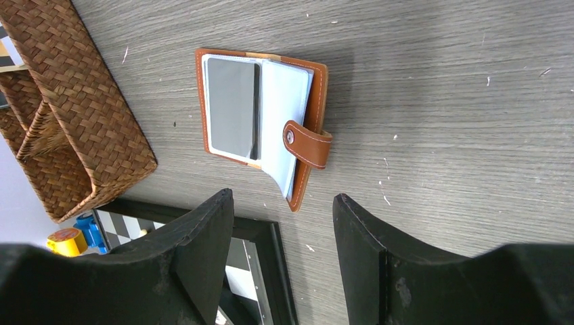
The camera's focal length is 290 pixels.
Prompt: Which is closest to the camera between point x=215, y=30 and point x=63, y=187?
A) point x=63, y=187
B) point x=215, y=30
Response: B

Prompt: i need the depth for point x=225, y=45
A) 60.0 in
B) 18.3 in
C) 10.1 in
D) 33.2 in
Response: C

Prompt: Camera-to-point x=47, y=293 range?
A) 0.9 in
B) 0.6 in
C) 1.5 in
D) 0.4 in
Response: C

